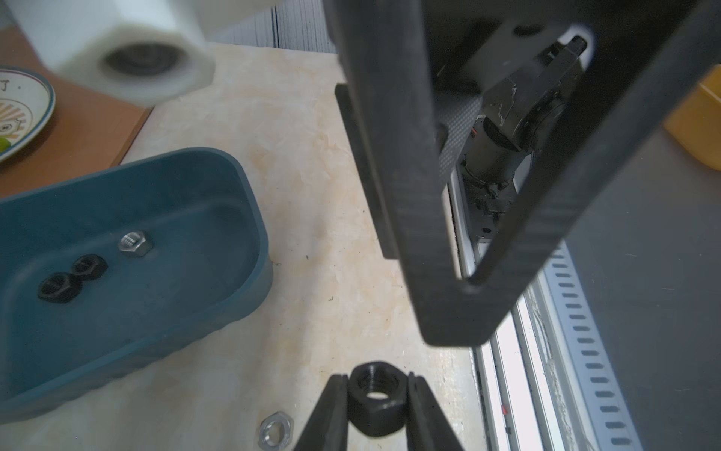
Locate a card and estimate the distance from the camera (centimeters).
Not found.

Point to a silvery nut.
column 135, row 242

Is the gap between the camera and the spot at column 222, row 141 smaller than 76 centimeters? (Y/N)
Y.

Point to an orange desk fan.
Not visible.

